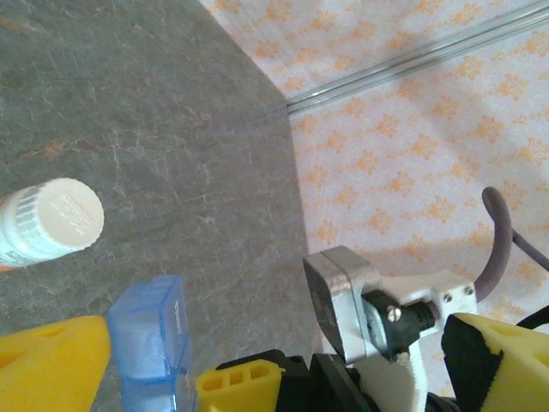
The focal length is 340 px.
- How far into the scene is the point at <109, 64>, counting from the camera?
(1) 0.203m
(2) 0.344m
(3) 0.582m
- 2
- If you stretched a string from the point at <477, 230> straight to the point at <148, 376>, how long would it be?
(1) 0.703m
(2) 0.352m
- 1
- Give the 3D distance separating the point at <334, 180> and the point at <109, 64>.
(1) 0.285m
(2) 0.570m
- 2
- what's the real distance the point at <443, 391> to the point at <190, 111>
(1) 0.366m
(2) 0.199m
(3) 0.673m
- 3
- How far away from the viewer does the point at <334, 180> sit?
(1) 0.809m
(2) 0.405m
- 1
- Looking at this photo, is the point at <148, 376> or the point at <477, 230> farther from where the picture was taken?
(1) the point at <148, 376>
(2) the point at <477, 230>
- 2
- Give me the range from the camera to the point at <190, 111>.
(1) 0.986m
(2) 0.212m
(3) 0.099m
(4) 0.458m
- 4
